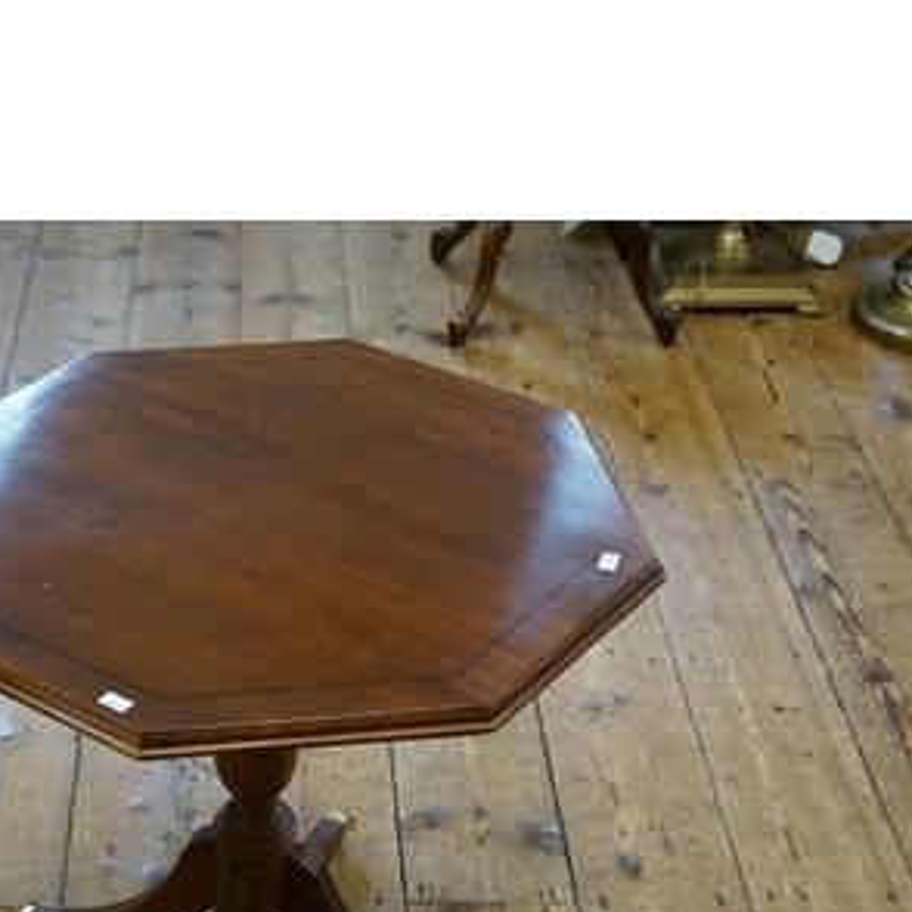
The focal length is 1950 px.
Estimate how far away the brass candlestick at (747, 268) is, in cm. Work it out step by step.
Opposite edges: (653, 266), (809, 269)
Real size ~ 29.5 cm
Size in pixels = sqrt((809 - 653)**2 + (269 - 266)**2) = 156 px
Distance = focal length * real size / size in pixels = 1950 * 29.5 / 156 = 368.8 cm
